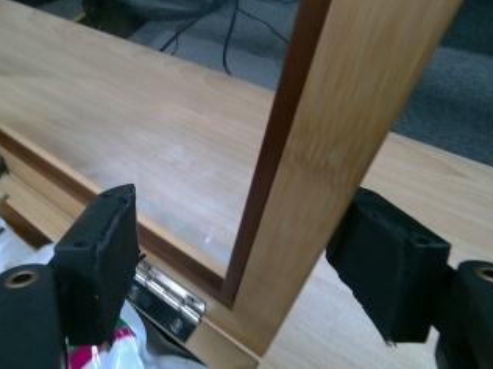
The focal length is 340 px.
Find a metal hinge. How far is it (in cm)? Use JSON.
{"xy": [170, 305], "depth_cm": 14.3}
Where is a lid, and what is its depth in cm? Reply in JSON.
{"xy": [244, 159], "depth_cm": 27.4}
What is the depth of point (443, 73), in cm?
124.9
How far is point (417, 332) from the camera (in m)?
0.070
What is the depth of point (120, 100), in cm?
32.4
